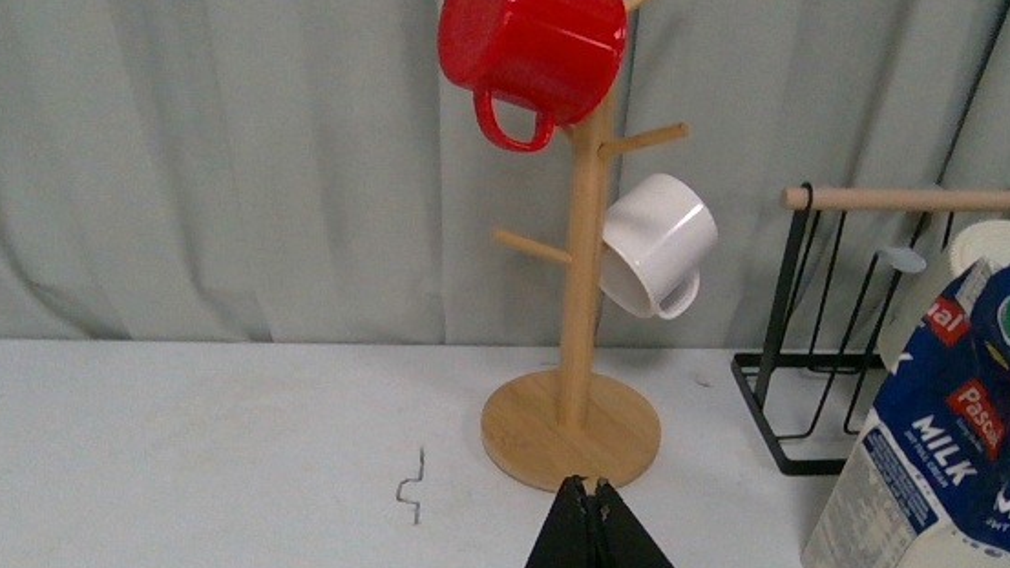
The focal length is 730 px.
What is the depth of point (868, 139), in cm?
49.2
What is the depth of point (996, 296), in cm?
29.5
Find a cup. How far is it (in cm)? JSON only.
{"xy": [532, 35], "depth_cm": 33.3}
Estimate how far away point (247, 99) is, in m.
0.47
